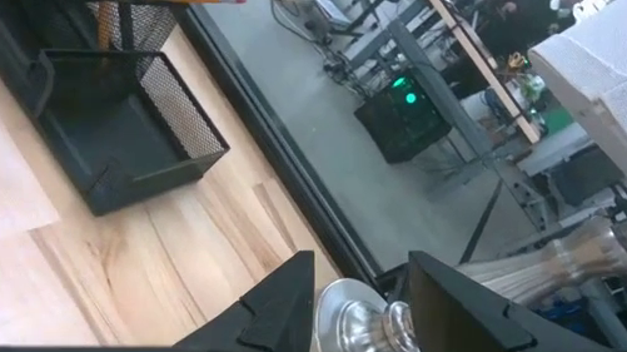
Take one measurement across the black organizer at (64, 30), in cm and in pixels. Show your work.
Actual span ≈ 12.8 cm
Edges: (22, 106), (168, 5)
Apparent span = √((168 − 22)² + (106 − 5)²) = 178 px
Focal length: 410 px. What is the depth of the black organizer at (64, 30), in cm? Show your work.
Distance from the camera = focal length × actual span / apparent span = 410 × 12.8 / 178 = 29.5 cm
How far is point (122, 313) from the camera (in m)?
0.262
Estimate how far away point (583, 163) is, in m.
4.726
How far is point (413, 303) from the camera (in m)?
0.099
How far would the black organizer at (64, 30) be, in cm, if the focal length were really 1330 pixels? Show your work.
Distance from the camera = focal length × actual span / apparent span = 1330 × 12.8 / 178 = 95.6 cm
